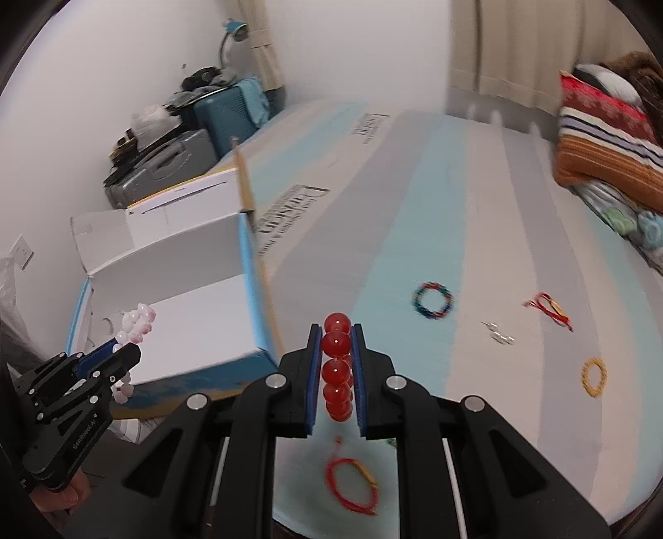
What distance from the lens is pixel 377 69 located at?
85.9cm

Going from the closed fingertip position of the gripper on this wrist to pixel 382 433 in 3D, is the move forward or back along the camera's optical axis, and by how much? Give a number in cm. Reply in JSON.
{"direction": "back", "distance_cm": 6.8}

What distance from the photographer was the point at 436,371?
28.0cm

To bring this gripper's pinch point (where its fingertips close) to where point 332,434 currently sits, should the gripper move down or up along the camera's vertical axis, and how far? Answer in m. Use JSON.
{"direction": "down", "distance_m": 0.151}

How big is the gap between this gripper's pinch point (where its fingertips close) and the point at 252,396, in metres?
0.068

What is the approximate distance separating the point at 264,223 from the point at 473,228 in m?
0.434

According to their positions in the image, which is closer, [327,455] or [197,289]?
[327,455]

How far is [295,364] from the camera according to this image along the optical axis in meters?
0.087

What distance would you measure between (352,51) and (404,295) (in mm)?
1105

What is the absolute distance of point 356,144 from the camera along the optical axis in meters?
0.761

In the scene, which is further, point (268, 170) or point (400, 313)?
point (268, 170)

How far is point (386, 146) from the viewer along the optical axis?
0.738 meters

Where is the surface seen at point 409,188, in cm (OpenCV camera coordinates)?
(17.1, -19.7, 56.9)

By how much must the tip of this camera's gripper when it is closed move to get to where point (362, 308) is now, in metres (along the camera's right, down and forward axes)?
(0.034, 0.017, 0.230)

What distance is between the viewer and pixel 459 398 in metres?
0.250

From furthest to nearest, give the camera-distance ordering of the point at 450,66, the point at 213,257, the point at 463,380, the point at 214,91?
the point at 214,91, the point at 450,66, the point at 213,257, the point at 463,380

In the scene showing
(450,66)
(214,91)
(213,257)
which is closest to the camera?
(213,257)

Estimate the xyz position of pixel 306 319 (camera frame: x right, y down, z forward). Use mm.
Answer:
(-43, 69, 355)

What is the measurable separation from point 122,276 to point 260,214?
0.328 meters

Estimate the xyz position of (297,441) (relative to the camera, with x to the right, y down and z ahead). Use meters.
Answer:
(-0.046, 0.198, 0.246)

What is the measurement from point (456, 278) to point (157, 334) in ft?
1.686

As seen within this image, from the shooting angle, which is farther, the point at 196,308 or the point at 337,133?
the point at 337,133

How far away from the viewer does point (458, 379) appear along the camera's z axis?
0.268m

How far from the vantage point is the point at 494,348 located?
288 millimetres

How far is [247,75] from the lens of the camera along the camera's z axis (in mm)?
921

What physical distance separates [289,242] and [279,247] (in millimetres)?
21

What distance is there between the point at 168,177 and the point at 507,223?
1.034m
